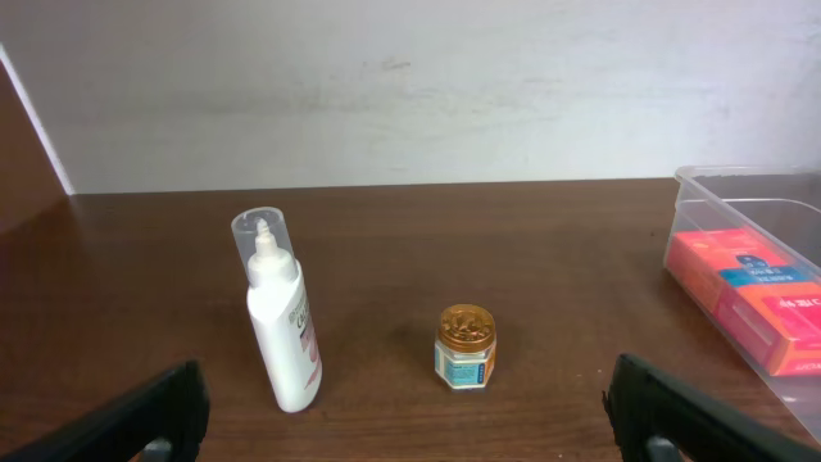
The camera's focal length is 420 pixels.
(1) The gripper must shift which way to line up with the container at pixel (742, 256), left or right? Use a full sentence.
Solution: Compared with the jaws, the container at pixel (742, 256) is off to the right.
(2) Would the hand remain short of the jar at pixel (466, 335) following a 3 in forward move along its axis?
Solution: yes
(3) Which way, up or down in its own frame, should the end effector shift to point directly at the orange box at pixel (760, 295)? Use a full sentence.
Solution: In the tool frame, the vertical direction toward the orange box at pixel (760, 295) is down.
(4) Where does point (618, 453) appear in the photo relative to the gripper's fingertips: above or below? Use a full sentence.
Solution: In the photo, point (618, 453) is below the gripper's fingertips.
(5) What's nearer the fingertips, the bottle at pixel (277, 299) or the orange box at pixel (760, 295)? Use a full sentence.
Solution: Measured against the bottle at pixel (277, 299) and the orange box at pixel (760, 295), the gripper tips sit closer to the bottle.
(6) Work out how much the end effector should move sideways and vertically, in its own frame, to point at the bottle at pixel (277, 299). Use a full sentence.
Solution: To center the bottle at pixel (277, 299) on the tool axis, the gripper moves 3.0 in to the left and 2.7 in down.
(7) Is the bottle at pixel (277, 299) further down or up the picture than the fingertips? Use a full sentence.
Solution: The bottle at pixel (277, 299) is further up in the picture.
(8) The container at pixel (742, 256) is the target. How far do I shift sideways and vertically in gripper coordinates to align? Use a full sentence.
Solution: To center the container at pixel (742, 256) on the tool axis, the gripper moves 10.0 in to the right and 3.3 in down.
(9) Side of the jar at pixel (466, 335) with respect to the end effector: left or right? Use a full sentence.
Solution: Relative to the gripper, the jar at pixel (466, 335) is on the right.
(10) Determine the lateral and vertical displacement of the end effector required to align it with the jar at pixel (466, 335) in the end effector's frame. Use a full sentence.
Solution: Aligning the claw with the jar at pixel (466, 335) in the tool frame takes 1.4 in to the right and 4.5 in down.
